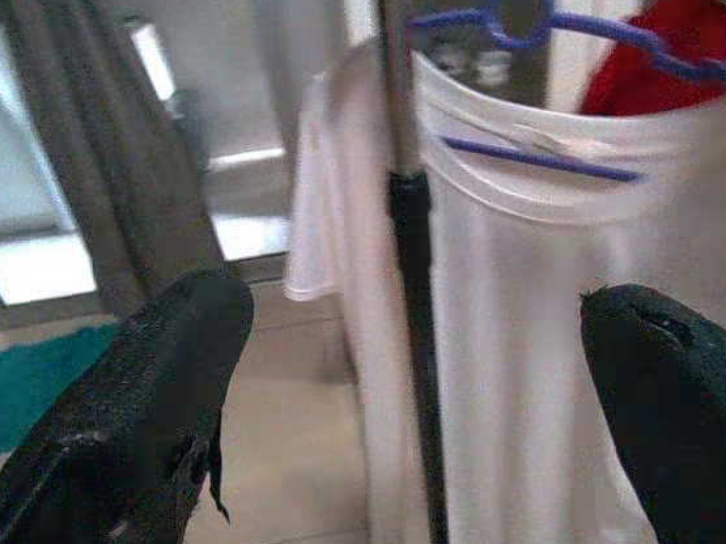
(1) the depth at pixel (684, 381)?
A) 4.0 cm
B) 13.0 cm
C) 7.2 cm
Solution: C)
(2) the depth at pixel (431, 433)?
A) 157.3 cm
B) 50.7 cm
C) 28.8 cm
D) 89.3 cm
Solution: B)
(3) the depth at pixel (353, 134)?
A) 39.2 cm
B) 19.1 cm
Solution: A)
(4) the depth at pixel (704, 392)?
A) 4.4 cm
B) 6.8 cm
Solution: B)
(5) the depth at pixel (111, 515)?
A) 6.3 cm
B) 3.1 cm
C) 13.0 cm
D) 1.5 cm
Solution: A)
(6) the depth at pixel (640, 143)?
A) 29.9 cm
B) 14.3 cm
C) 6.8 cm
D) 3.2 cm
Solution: A)
